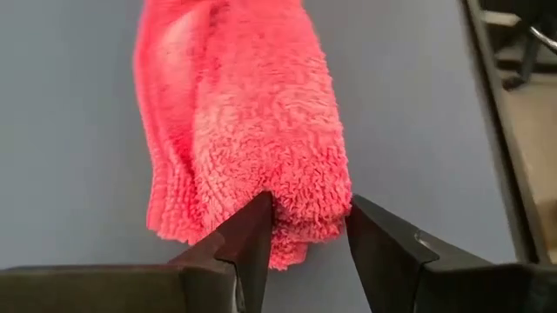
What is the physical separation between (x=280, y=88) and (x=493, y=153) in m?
0.12

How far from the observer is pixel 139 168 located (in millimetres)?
122

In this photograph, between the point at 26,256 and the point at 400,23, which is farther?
the point at 400,23

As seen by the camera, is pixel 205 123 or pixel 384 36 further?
pixel 384 36

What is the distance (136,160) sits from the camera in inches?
4.85

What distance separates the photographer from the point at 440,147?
0.482ft

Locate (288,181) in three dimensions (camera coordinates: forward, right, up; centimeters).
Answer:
(10.3, 0.3, -0.8)

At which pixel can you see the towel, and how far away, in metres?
(252, 130), 0.110 metres

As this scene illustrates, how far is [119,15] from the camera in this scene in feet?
0.47

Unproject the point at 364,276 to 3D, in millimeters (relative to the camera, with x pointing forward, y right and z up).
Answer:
(88, 26, -37)

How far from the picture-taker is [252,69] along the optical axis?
0.382 feet

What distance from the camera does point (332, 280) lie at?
0.12 metres

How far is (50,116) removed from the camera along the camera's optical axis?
0.406 feet

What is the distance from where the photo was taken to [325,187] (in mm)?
100

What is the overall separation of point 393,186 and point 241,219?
0.09m

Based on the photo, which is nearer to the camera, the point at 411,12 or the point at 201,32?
the point at 201,32

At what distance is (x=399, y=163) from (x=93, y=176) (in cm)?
14.1

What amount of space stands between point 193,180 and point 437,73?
0.15 m
